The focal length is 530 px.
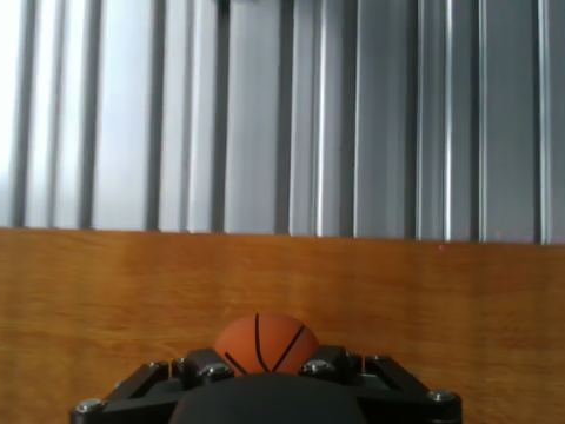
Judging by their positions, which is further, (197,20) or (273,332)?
(197,20)

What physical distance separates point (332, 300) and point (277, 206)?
2.57 inches

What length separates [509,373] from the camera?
31.8 cm

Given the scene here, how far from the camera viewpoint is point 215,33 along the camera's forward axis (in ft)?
1.077

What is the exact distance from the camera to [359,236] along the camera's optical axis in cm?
32.3

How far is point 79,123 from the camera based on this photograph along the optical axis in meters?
0.322

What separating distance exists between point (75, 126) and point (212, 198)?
9.3 centimetres

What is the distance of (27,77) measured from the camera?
0.322 meters

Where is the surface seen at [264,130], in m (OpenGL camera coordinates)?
(-0.011, 0.050, -0.326)

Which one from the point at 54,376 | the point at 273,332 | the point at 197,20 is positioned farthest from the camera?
the point at 197,20

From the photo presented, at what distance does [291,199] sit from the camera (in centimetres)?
32.4

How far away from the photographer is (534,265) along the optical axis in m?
0.323

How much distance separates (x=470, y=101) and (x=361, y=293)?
0.137m

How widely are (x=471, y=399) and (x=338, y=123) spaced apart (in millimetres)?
182

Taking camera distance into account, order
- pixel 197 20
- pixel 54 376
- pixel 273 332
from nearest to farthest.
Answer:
1. pixel 273 332
2. pixel 54 376
3. pixel 197 20

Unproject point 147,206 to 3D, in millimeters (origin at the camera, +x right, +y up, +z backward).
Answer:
(-81, 3, -320)

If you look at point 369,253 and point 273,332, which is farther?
point 369,253

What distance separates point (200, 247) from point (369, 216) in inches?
4.08

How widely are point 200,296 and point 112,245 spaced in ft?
0.198

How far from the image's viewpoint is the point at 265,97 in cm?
32.7

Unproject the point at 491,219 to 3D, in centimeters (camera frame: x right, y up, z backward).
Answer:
(12.7, -0.5, -32.7)

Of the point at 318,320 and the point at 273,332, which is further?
the point at 318,320

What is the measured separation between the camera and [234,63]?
328mm
